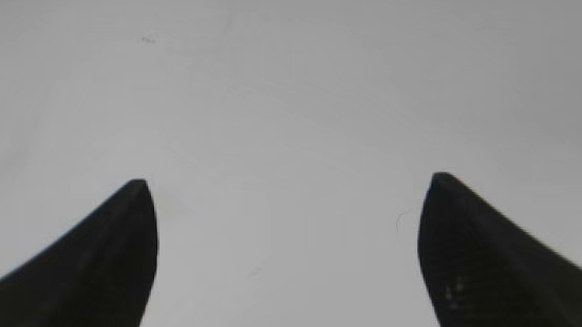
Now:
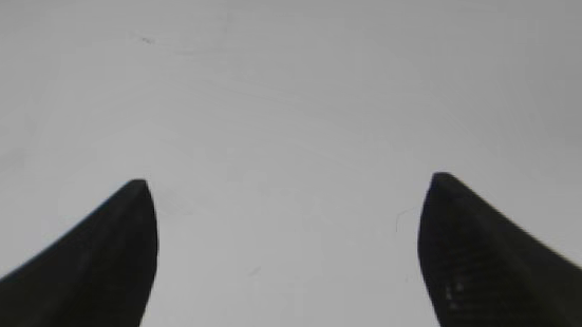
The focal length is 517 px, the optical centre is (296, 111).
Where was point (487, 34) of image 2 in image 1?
[487, 34]
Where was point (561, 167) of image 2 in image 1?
[561, 167]
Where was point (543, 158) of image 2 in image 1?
[543, 159]
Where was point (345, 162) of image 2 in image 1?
[345, 163]
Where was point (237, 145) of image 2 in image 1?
[236, 145]
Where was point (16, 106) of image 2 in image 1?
[15, 105]
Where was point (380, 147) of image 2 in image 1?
[380, 147]
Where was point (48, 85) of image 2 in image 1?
[47, 85]
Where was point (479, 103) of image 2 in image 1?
[478, 104]
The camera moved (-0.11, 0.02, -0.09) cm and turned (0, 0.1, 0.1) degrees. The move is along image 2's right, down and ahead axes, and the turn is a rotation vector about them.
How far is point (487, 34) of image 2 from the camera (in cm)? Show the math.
In image 1: (487, 34)
Lens distortion: small
With the camera's turn undone = (487, 34) rotated by (0, -0.1, -0.1) degrees = (486, 34)
Parallax in x = 486 - 487 = -1 px, too small to triangulate
Depth ~ 46.0 cm
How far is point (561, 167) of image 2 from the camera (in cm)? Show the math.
In image 1: (561, 167)
Lens distortion: small
With the camera's turn undone = (561, 167) rotated by (0, -0.1, -0.1) degrees = (560, 166)
Parallax in x = 560 - 561 = -1 px, too small to triangulate
Depth ~ 37.6 cm
